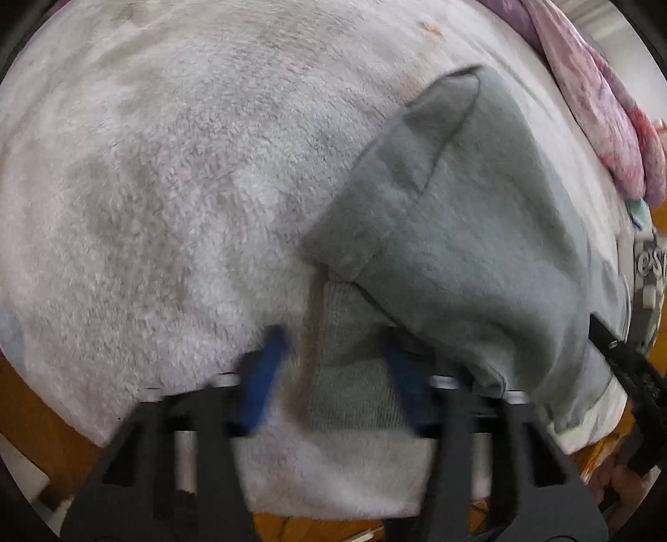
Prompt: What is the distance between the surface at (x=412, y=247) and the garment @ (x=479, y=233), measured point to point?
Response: 40 millimeters

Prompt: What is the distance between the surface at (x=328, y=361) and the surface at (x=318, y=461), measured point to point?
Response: 60 millimeters

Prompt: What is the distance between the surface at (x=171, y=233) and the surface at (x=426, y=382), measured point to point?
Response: 122 millimeters

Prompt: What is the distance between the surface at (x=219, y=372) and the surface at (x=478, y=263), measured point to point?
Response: 132 millimeters

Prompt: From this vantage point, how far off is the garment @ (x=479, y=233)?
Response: 114 millimeters

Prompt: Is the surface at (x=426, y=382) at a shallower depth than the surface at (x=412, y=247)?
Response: Yes

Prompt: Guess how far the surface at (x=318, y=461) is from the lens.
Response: 108 millimeters

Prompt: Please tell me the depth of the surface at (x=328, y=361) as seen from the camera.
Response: 116 millimeters

